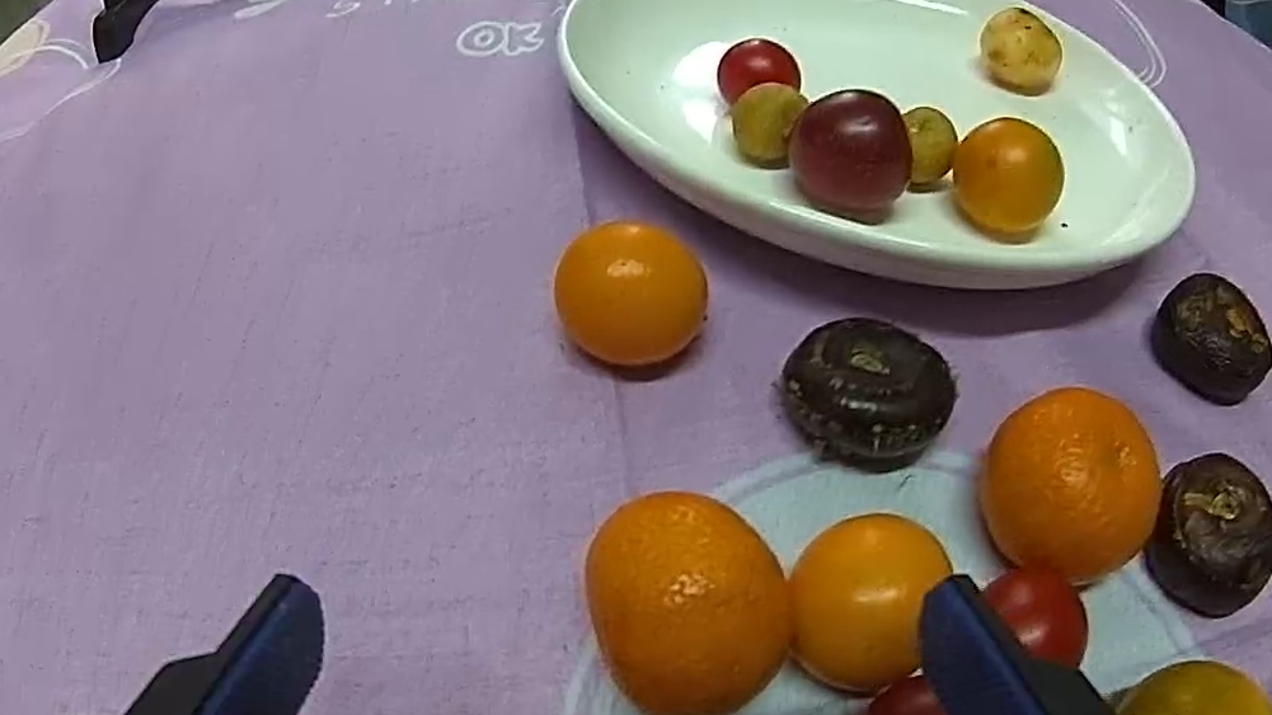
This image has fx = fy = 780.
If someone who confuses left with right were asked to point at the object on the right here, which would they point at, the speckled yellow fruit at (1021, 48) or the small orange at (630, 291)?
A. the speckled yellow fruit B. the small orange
B
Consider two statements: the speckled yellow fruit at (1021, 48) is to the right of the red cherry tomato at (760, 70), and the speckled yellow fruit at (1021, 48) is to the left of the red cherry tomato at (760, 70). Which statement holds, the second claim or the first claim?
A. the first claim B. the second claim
A
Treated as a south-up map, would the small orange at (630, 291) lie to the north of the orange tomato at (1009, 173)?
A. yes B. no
A
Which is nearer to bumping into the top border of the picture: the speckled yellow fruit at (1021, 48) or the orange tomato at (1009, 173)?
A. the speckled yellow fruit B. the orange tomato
A
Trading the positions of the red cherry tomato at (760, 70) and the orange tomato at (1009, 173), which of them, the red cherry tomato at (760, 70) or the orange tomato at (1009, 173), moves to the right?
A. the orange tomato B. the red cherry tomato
B
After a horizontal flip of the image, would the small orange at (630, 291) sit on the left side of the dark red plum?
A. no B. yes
A
